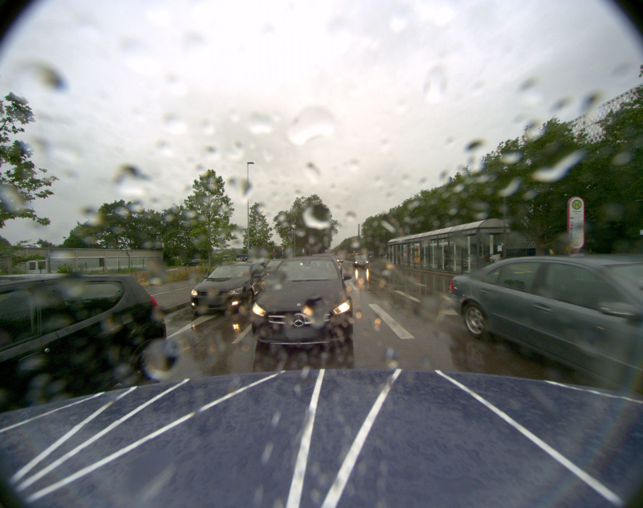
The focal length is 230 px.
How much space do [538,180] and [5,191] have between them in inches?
1676

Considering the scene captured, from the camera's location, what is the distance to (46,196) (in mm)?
7794

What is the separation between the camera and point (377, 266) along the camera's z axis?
96.6 feet

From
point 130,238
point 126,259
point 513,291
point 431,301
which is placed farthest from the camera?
point 130,238

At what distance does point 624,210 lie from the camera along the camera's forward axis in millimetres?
27127

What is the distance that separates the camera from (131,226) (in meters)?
57.4

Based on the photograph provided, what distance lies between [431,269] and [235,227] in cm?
1687

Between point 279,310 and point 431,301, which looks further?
point 431,301

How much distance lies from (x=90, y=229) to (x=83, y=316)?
73367mm

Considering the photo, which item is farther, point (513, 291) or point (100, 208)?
point (100, 208)

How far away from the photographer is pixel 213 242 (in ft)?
63.6

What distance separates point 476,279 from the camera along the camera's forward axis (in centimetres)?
411

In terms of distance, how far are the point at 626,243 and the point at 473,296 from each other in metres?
53.4

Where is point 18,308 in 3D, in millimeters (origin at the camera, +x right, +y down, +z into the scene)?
(-2494, 422, 1850)

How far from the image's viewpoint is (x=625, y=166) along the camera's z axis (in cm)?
2034

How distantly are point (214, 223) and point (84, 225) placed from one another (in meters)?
63.8

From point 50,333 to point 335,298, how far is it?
3.61 m

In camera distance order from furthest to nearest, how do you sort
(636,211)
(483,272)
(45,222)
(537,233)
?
(537,233), (636,211), (45,222), (483,272)

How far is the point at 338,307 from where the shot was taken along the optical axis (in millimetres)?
3591

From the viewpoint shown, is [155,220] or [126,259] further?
[155,220]

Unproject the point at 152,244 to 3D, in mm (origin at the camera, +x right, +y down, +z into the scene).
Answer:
(-44170, -3115, 58626)

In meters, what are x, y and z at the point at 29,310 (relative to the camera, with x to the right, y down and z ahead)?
(-2.49, 0.46, 1.92)

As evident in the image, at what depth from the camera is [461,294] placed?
4.21m
